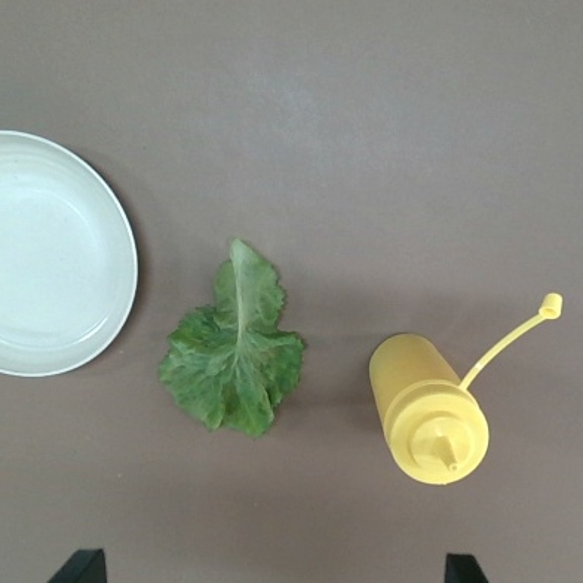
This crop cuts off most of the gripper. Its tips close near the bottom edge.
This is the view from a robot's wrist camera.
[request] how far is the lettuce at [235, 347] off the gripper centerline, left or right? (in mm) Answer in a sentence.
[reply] With respect to the gripper tips, the lateral displacement of the lettuce at [235, 347] is 58mm left.
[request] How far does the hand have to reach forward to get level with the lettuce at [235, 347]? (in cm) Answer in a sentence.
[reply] Counting only the direction the gripper points, the lettuce at [235, 347] is ahead of the jaw tips by 33.0cm.
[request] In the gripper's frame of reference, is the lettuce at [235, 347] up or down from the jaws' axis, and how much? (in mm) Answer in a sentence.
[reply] In the tool frame, the vertical correction needed to align with the lettuce at [235, 347] is 31mm up.
